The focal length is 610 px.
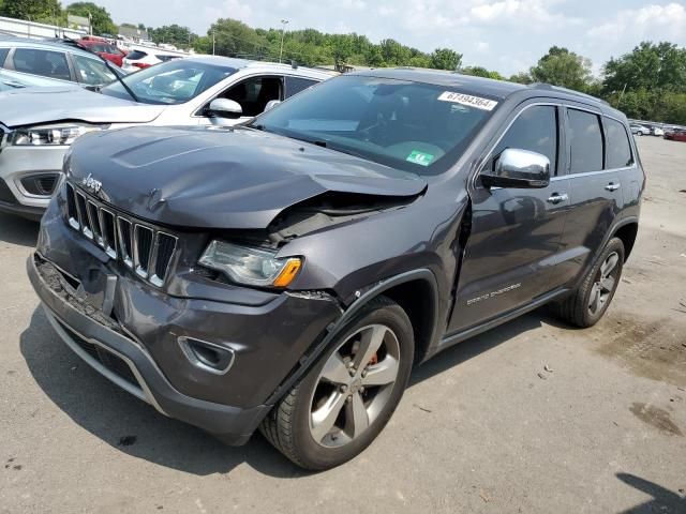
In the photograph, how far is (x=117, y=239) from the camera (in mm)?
2570

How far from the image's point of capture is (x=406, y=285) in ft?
9.62

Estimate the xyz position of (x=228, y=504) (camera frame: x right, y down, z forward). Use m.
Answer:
(-0.48, 1.03, 2.55)

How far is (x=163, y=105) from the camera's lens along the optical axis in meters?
5.66

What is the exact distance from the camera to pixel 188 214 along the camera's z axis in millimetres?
2326

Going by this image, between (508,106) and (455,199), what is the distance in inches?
33.9

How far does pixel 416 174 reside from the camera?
3162mm

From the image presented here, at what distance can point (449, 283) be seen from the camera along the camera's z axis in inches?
124

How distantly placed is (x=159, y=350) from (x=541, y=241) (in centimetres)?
255

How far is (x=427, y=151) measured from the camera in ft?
11.0

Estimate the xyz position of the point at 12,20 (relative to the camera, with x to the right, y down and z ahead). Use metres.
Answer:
(-19.95, -14.26, 36.91)

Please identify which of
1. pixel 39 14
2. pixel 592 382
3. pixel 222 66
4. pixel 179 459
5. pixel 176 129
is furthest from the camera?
pixel 39 14

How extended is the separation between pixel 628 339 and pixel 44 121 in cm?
517

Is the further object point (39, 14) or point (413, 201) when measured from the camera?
point (39, 14)

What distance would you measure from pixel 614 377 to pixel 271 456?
2824 millimetres

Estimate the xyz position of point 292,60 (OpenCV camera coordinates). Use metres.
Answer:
(-0.61, -2.35, 7.30)

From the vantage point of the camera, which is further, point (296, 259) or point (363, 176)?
point (363, 176)

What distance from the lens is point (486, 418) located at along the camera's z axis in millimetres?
3590

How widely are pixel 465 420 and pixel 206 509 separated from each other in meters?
1.62

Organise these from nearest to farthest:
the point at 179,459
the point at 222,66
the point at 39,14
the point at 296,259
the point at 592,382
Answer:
the point at 296,259
the point at 179,459
the point at 592,382
the point at 222,66
the point at 39,14

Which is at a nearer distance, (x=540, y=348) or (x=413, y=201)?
(x=413, y=201)

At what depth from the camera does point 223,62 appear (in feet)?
21.3

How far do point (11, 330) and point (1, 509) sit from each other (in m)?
1.55
